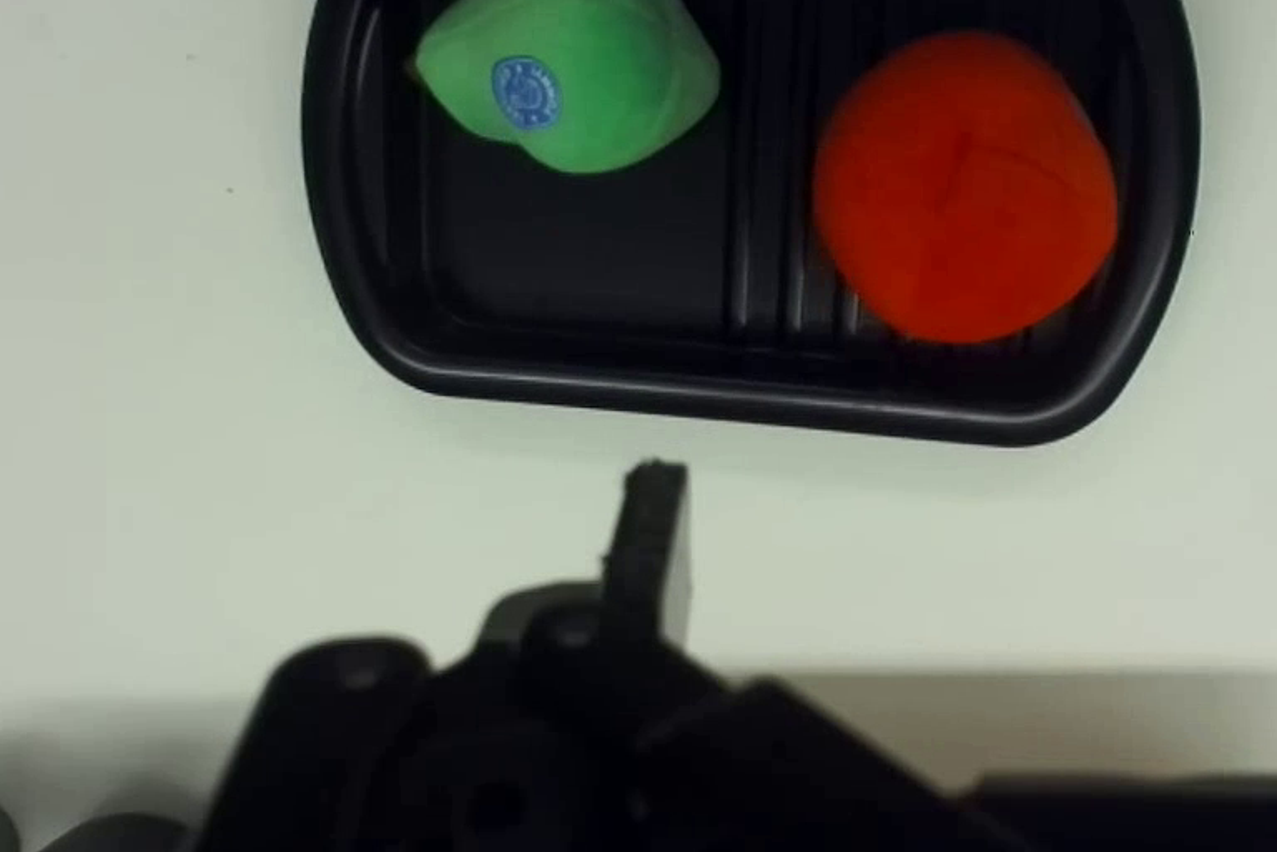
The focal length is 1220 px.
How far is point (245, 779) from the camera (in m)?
0.095
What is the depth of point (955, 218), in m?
0.296
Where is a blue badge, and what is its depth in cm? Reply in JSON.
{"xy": [524, 85], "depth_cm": 31.6}
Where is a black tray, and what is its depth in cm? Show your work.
Position in the image: (627, 290)
Opposite edges: (305, 142), (1195, 173)
Span in pixels = √((1195 − 305)² + (173 − 142)²) = 891 px
Actual span ≈ 25.4 cm
Depth = focal length × actual span / span in pixels = 1220 × 25.4 / 891 = 34.8 cm
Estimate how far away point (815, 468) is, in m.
0.390
